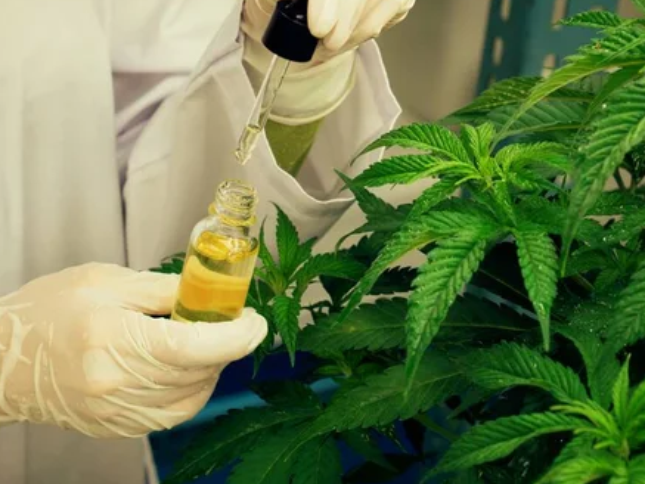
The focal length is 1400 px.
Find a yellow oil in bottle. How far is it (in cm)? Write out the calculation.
Position in the image: (220, 258)
Edge pixels: (201, 320), (242, 182)
Apparent size = √((242 − 201)² + (320 − 182)²) = 144 px
Actual size ≈ 7.3 cm
Distance = focal length × actual size ÷ apparent size = 1400 × 7.3 ÷ 144 = 71.0 cm
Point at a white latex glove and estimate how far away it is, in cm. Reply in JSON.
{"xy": [74, 356], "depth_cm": 76.9}
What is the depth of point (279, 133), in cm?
90.4
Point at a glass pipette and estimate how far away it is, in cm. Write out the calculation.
Position in the image: (261, 109)
Edge pixels: (239, 161), (281, 58)
Apparent size = √((281 − 239)² + (161 − 58)²) = 111 px
Actual size ≈ 6.4 cm
Distance = focal length × actual size ÷ apparent size = 1400 × 6.4 ÷ 111 = 80.7 cm
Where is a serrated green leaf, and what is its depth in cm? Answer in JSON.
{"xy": [229, 441], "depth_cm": 73.0}
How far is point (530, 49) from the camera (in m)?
1.13
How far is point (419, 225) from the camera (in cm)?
61.3
